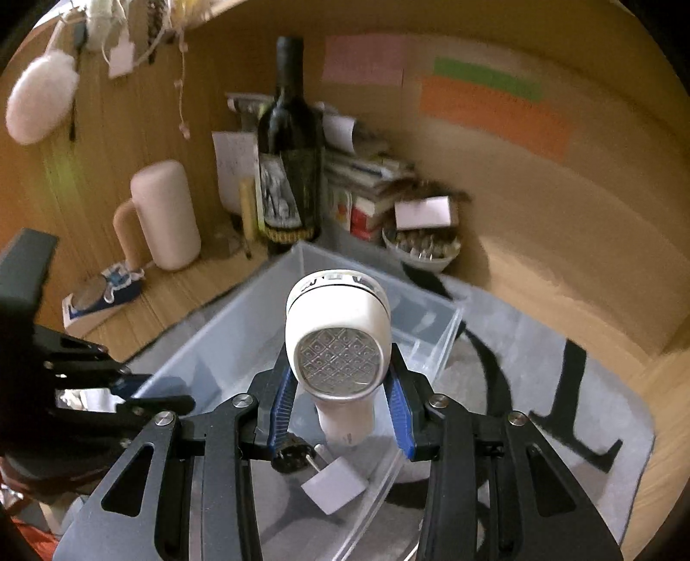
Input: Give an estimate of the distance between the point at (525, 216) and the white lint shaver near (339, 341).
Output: 33.1 centimetres.
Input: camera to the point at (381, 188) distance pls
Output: 29.7 centimetres.
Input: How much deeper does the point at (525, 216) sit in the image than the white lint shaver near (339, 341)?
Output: 18.9 centimetres.
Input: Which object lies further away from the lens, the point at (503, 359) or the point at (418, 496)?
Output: The point at (503, 359).
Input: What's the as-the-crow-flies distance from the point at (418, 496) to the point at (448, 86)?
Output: 44.5 centimetres.
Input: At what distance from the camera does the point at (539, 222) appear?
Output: 27.0 centimetres.
